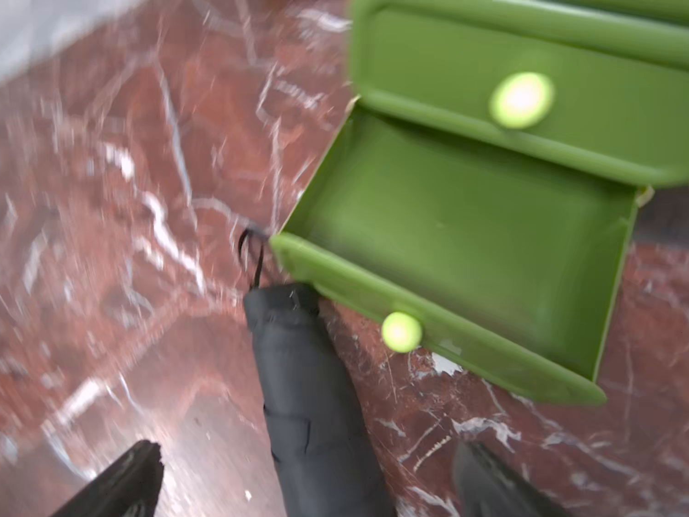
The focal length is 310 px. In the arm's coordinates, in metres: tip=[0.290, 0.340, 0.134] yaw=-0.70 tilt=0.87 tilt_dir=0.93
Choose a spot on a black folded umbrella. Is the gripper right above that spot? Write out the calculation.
Black folded umbrella: at (315, 428)
Where the gripper would land: (318, 438)
Offset right in the image ≈ -0.002 m
Offset up in the image ≈ 0.005 m
Image right, in the arm's axes = (cos(yaw), sin(yaw)) = (cos(-0.70), sin(-0.70)) = (0.765, -0.644)
Image up, in the arm's axes = (-sin(yaw), cos(yaw)) = (0.644, 0.765)
Move = offset right × image right + offset up × image up = -0.002 × (0.765, -0.644) + 0.005 × (0.644, 0.765) = (0.002, 0.005) m
New position = tip + move = (0.290, 0.340) + (0.002, 0.005) = (0.292, 0.345) m
Distance to move = √(0.002² + 0.005²) = 0.005 m
Lined up (within 0.02 m)? 0.005 < 0.02, so yes
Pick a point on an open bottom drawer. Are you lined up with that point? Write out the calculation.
Open bottom drawer: at (471, 247)
Where the gripper would land: (318, 438)
Offset right in the image ≈ 0.119 m
Offset up in the image ≈ 0.126 m
Image right, in the arm's axes = (cos(yaw), sin(yaw)) = (cos(-0.70), sin(-0.70)) = (0.765, -0.644)
Image up, in the arm's axes = (-sin(yaw), cos(yaw)) = (0.644, 0.765)
Move = offset right × image right + offset up × image up = 0.119 × (0.765, -0.644) + 0.126 × (0.644, 0.765) = (0.172, 0.020) m
New position = tip + move = (0.290, 0.340) + (0.172, 0.020) = (0.462, 0.360) m
Distance to move = √(0.172² + 0.020²) = 0.173 m
Lined up (within 0.02 m)? 0.173 ≥ 0.02, so no
